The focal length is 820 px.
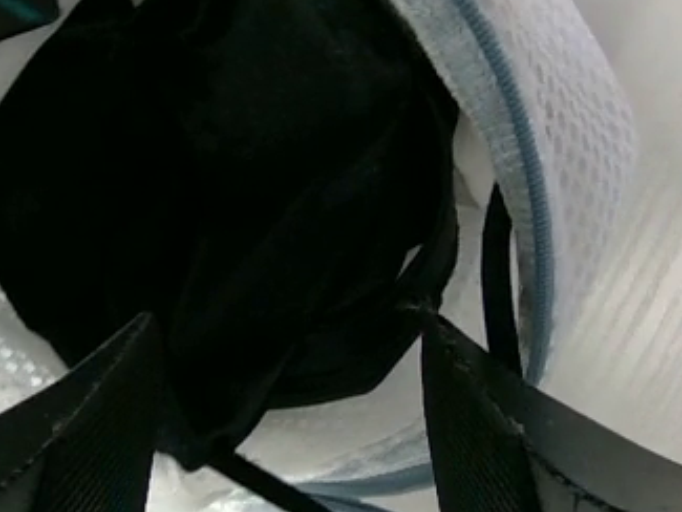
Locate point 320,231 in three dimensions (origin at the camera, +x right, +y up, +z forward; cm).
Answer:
(-0.5, 0.6, 18.7)

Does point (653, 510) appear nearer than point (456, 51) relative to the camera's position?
Yes

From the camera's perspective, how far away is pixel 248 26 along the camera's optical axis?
0.613 feet

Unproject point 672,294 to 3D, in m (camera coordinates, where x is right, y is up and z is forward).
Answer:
(0.091, -0.011, 0.231)

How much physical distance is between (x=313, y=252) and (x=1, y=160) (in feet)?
0.254

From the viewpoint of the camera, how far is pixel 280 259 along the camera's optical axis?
18.7 centimetres

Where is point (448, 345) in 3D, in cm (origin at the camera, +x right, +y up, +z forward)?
(1.6, -1.4, 12.9)

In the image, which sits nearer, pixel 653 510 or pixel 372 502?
pixel 653 510

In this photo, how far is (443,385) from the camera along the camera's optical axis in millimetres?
125

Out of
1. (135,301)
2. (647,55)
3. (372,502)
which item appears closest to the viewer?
(135,301)

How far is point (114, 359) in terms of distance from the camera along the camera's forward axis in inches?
4.69

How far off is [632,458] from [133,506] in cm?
7.1

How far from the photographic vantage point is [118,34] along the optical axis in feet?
0.629

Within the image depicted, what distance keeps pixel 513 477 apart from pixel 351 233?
107 mm

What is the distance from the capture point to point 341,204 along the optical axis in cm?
18.6

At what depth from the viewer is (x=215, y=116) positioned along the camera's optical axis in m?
0.196

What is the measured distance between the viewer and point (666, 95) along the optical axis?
225 mm

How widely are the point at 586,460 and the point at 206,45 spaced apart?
13.9 centimetres

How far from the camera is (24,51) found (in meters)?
0.162

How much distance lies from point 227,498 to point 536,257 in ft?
0.551

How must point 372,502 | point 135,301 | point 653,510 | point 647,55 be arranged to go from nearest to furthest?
point 653,510 < point 135,301 < point 647,55 < point 372,502

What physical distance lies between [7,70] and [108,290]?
0.059 m
